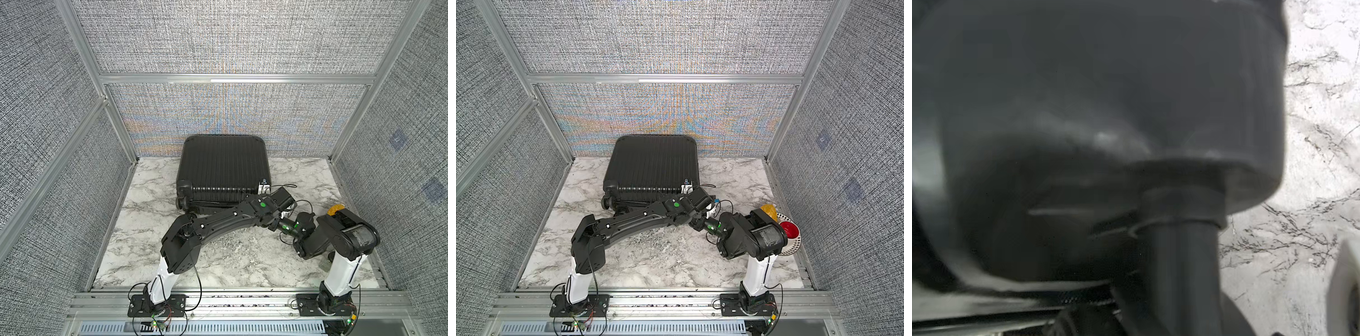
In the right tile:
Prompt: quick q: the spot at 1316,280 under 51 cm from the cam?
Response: Yes

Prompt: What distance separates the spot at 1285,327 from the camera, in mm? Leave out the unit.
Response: 239

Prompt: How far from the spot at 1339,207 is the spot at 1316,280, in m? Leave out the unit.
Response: 0.069

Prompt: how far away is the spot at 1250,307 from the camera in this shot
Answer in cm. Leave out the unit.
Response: 24.0

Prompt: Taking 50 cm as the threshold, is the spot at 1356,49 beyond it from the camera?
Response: No

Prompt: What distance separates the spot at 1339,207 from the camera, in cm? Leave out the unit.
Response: 28.0

